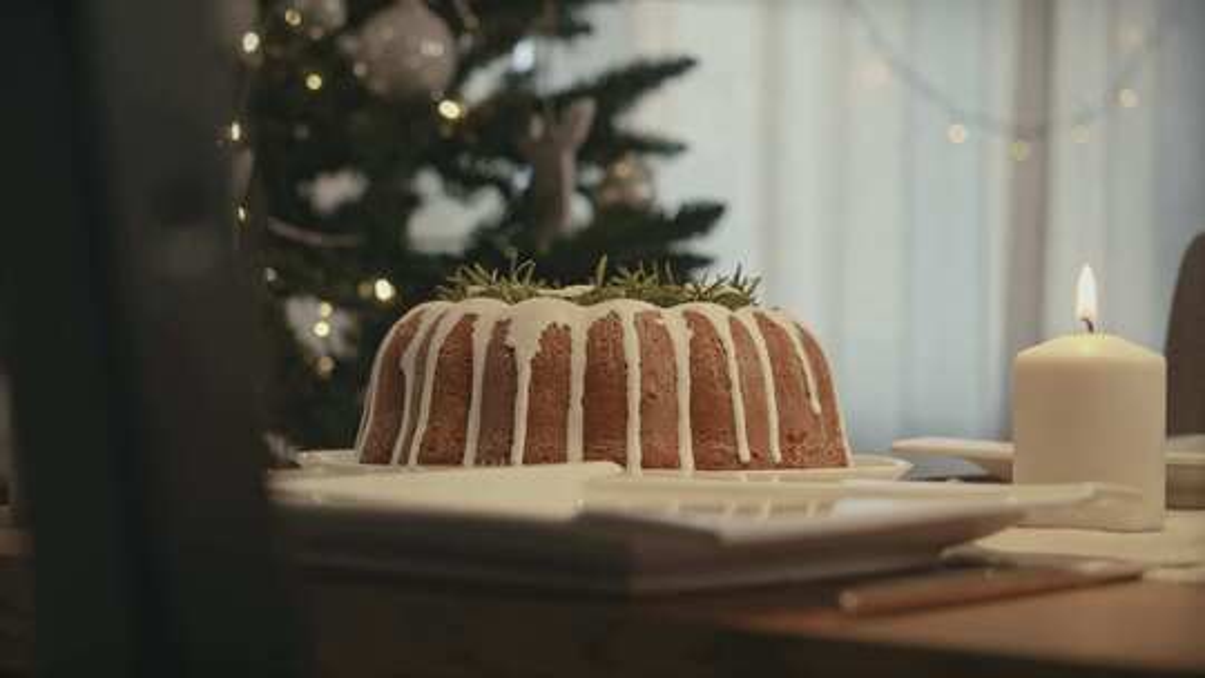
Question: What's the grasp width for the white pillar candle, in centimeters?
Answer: 7 centimeters.

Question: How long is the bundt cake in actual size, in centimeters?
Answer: 23 centimeters.

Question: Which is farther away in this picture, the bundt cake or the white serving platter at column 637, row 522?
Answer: The bundt cake.

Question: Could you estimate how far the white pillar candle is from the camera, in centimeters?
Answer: 145 centimeters.

